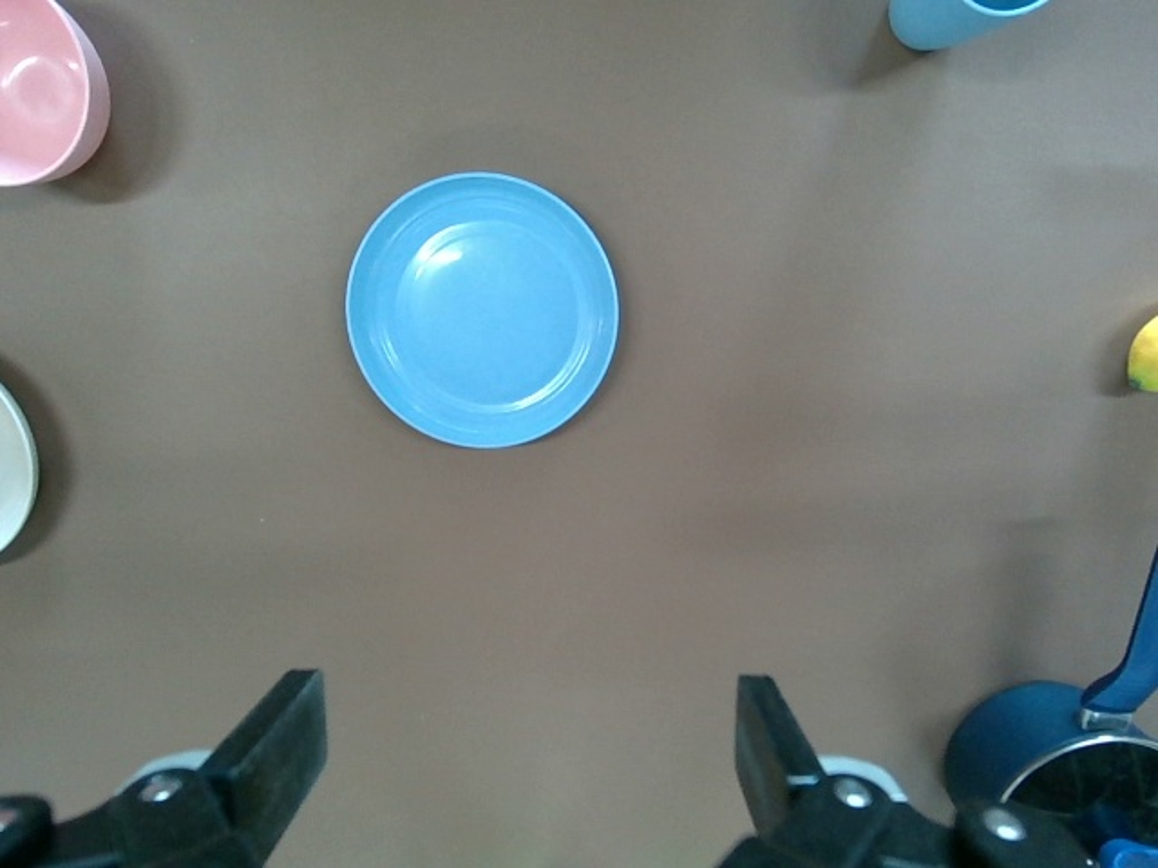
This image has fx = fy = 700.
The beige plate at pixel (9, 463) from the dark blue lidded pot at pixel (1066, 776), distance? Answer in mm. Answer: 851 mm or so.
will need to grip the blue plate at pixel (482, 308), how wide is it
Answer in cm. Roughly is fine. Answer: Somewhere near 20 cm.
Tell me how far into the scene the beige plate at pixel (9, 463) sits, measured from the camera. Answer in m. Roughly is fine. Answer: About 0.55 m.
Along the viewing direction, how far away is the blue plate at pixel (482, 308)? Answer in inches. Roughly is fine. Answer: 21 in, roughly.
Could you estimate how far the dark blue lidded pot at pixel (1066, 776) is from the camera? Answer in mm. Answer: Roughly 522 mm.
